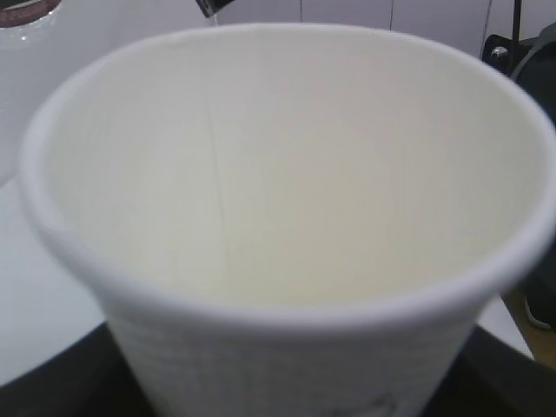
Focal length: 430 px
Is the surface at column 47, row 376 or the surface at column 30, row 284 the nearer one?

I'd say the surface at column 47, row 376.

nearer the camera? the surface at column 542, row 389 or the surface at column 101, row 22

The surface at column 542, row 389 sits closer.

Would you say the surface at column 301, row 14 is behind the surface at column 16, row 290, depth-wise, from the camera's view? Write 1 for yes and 0 for no.

1

Distance between the surface at column 101, row 22 and the surface at column 30, row 284 please
A rough figure will do.

I'd say 434 millimeters.

